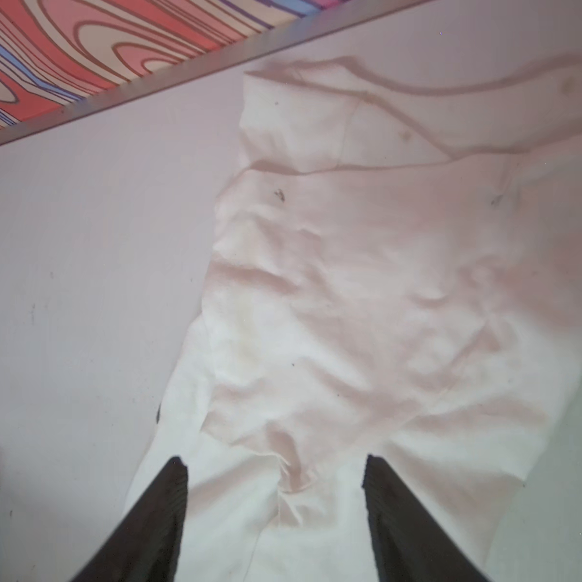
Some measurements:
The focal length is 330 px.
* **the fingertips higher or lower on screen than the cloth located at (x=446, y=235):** Lower.
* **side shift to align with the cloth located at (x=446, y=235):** Right by 10cm.
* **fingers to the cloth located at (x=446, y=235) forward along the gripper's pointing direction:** 12cm.
